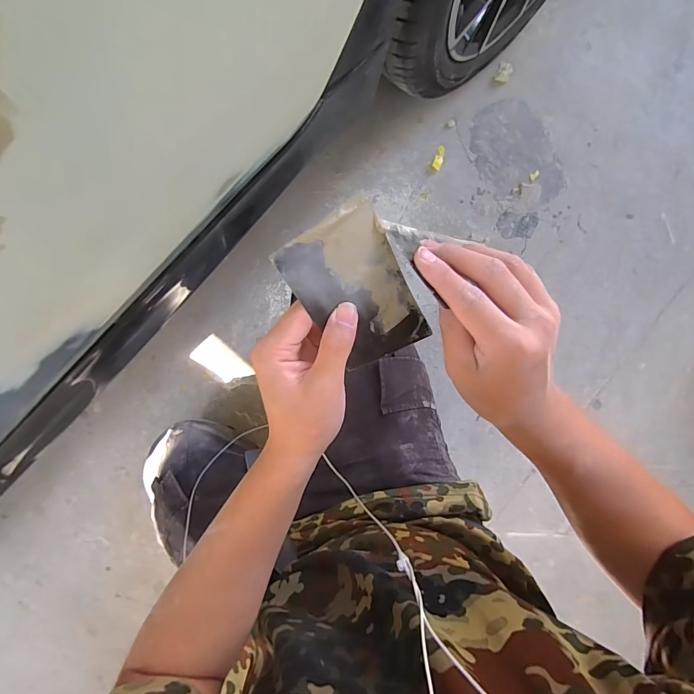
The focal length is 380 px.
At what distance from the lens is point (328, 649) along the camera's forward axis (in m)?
0.276

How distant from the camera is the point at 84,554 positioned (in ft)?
2.629

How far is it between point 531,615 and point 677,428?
819mm

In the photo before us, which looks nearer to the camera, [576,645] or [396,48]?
[576,645]

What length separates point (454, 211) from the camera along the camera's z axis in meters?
0.839

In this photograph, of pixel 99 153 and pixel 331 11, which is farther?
pixel 331 11

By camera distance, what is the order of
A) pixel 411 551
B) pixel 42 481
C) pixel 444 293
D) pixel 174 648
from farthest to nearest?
pixel 42 481
pixel 411 551
pixel 174 648
pixel 444 293

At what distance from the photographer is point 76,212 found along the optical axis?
0.330m

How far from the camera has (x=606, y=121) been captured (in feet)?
2.738

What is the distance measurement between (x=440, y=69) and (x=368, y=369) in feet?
1.789

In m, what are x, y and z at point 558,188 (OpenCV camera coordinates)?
(0.469, -0.350, 0.840)

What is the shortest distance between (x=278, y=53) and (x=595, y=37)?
33.78 inches

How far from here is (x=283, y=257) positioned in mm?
240

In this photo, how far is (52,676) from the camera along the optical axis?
0.796 meters

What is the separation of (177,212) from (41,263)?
0.154 meters

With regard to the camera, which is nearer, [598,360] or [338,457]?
[338,457]

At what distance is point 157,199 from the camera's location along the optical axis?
40.6 cm

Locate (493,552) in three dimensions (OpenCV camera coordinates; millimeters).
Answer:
(162, 227, 420)

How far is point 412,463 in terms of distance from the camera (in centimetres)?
49.4

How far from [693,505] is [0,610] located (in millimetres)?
1519

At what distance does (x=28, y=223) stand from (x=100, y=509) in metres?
0.734

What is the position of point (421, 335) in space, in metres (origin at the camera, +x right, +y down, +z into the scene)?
(0.060, -0.009, 0.309)

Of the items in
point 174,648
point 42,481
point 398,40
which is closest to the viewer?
point 174,648
